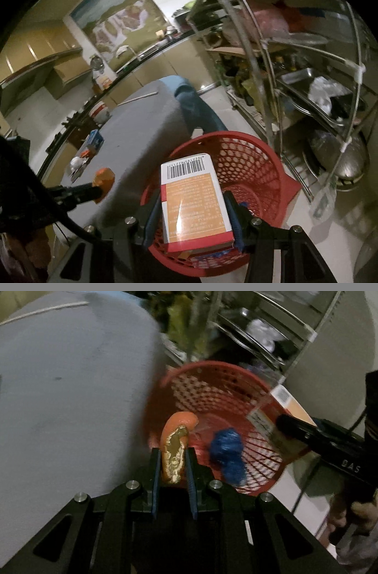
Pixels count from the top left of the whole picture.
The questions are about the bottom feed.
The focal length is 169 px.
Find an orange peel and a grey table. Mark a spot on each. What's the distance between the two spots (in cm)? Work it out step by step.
Orange peel: at (174, 440), depth ≈ 11.9 cm
Grey table: at (61, 375), depth ≈ 20.3 cm
Offset across the image ≈ 17.5 cm
Depth offset = 20.3 - 11.9 = 8.4 cm
Total distance = √(offset across the image² + depth offset²) = √(17.5² + 8.4²) = 19.4 cm
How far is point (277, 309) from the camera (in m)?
0.608
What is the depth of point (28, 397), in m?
0.183
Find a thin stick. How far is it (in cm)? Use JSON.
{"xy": [42, 311], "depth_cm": 32.6}
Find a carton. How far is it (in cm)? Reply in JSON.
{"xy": [285, 397], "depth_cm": 15.4}
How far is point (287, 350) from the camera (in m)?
0.417
